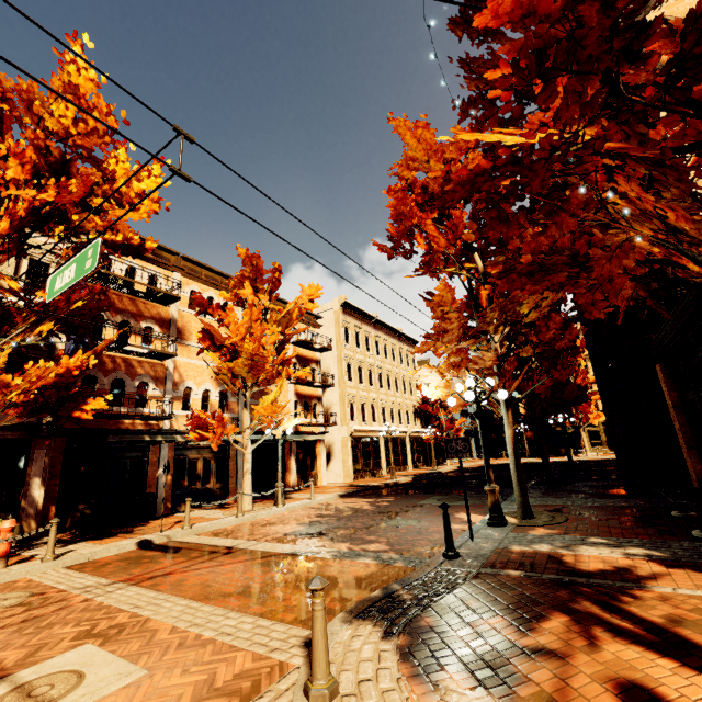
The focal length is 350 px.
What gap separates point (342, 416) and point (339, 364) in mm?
3825

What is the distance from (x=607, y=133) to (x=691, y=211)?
250cm

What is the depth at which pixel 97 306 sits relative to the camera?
9.52 meters

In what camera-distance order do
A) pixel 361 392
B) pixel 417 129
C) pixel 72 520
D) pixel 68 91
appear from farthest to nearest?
pixel 361 392, pixel 72 520, pixel 417 129, pixel 68 91

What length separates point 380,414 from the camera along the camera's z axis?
2942 cm

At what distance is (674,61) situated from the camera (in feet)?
5.39

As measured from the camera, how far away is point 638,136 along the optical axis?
76.2 inches

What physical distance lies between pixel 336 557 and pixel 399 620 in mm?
3114

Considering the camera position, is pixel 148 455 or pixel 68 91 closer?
pixel 68 91

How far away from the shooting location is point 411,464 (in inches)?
1277

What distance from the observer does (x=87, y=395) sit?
9.49 meters

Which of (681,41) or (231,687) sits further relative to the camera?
(231,687)

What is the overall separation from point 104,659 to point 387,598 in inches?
131

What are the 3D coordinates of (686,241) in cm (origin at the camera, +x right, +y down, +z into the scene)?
(260, -85, 273)

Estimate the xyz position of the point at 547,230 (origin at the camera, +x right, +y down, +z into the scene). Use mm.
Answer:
(1428, -871, 2545)

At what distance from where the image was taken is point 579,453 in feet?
122

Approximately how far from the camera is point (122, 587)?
6184 millimetres

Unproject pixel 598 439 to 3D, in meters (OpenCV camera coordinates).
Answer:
(25.77, 9.20, 36.56)

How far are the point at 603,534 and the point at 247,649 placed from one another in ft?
22.2

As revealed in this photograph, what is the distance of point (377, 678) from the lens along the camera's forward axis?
10.3 ft

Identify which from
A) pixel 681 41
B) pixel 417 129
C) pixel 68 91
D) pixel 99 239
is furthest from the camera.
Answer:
pixel 417 129

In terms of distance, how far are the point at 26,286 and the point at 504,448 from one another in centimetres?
5444

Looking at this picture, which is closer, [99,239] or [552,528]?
[99,239]
